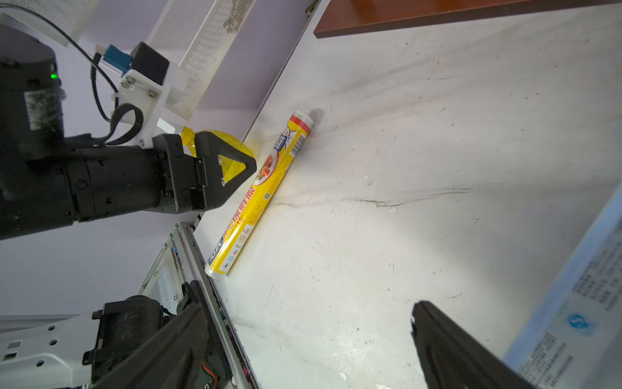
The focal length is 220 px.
shallower of the point at [290, 47] and the point at [134, 317] ... The point at [134, 317]
the point at [70, 376]/the point at [444, 327] farther from lens ... The point at [70, 376]
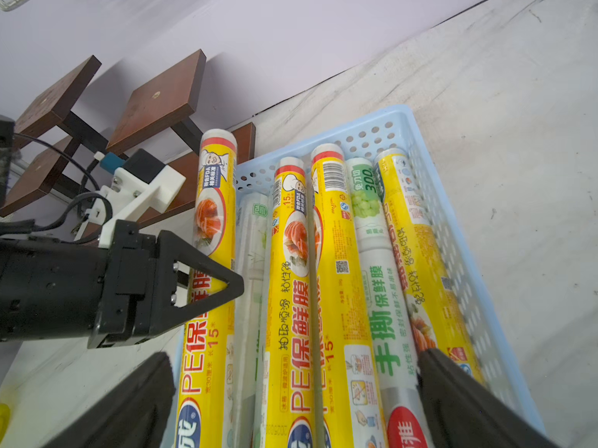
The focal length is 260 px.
shallower of the point at [514, 292] and the point at [420, 183] ... The point at [514, 292]
the point at [592, 157]/the point at [511, 359] farther from lens ... The point at [592, 157]
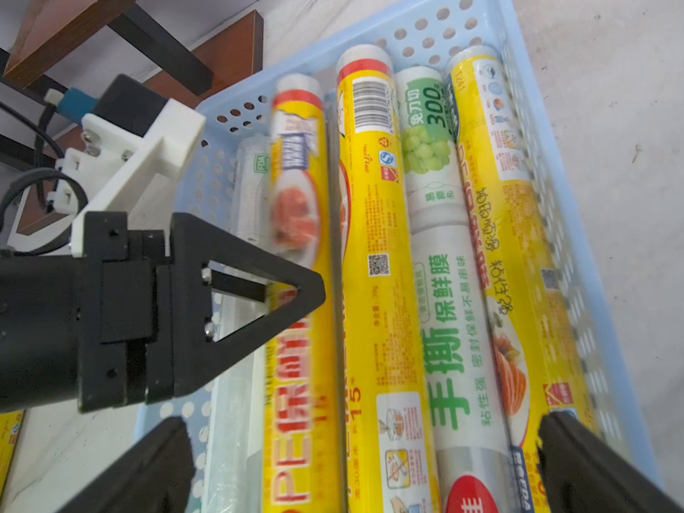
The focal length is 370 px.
shallower of the point at [449, 402] and the point at [417, 197] ... The point at [449, 402]
the point at [670, 69]/the point at [396, 417] farther from lens ... The point at [670, 69]
